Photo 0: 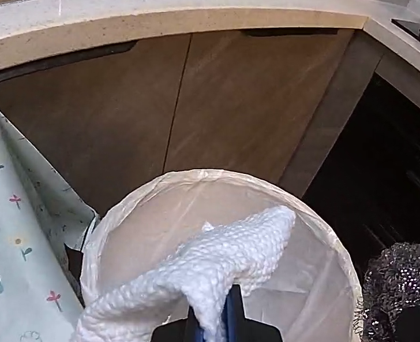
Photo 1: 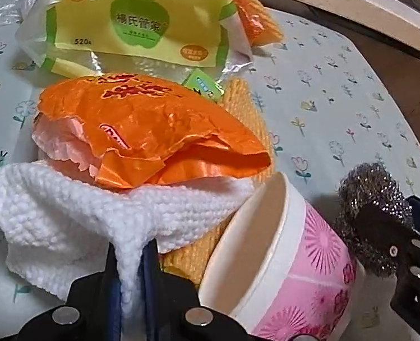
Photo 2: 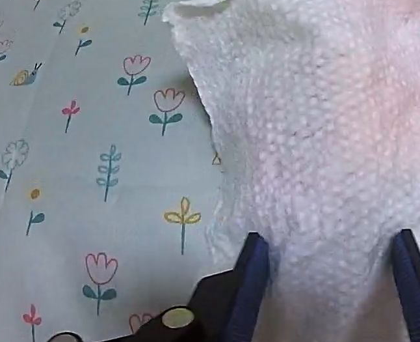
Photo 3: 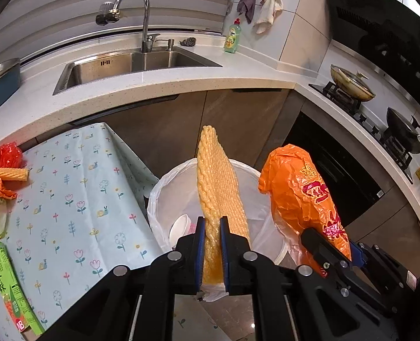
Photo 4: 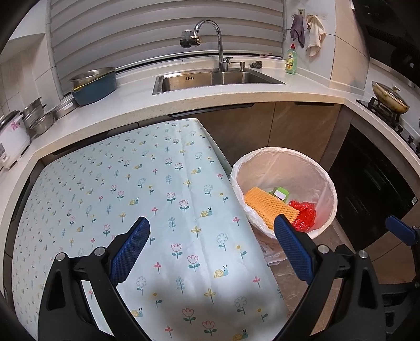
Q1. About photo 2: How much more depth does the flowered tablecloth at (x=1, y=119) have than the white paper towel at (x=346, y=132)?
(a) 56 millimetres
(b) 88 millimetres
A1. b

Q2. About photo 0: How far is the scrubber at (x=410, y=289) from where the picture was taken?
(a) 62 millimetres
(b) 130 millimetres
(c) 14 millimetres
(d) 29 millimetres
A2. b

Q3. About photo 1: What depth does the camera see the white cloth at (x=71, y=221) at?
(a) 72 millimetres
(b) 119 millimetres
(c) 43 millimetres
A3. b

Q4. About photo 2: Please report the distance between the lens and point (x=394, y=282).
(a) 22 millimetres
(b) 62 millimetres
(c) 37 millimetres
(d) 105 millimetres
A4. d

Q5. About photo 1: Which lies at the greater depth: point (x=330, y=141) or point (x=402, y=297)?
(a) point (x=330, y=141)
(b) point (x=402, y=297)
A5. a

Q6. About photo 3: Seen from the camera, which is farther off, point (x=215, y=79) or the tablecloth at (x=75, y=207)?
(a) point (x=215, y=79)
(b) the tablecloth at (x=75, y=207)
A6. a

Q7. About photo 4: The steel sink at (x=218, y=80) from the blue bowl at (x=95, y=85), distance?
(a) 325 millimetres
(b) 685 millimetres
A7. b

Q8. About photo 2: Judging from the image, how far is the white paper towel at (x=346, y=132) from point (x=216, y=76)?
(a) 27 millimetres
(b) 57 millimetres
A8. b

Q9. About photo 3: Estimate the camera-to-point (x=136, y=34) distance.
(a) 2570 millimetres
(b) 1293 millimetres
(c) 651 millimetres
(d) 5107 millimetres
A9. c

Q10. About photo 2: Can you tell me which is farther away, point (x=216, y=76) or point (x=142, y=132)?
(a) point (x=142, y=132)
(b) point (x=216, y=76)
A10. a

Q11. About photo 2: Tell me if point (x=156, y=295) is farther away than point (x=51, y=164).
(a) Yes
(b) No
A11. b

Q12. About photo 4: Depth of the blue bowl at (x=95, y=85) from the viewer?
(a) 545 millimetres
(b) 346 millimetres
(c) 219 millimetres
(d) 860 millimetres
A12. a

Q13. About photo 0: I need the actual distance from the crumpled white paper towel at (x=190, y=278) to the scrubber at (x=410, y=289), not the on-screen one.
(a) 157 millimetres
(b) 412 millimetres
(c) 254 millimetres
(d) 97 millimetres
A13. d

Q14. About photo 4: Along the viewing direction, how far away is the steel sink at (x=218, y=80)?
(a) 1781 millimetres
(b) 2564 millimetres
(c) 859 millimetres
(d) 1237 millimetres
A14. c

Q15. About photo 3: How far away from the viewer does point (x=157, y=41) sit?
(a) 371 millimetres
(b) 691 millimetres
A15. b

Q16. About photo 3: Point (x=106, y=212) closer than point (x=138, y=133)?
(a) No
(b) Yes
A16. b

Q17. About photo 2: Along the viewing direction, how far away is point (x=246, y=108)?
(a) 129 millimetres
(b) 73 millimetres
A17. a

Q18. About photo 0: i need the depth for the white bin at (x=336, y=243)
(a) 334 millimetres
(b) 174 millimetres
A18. a

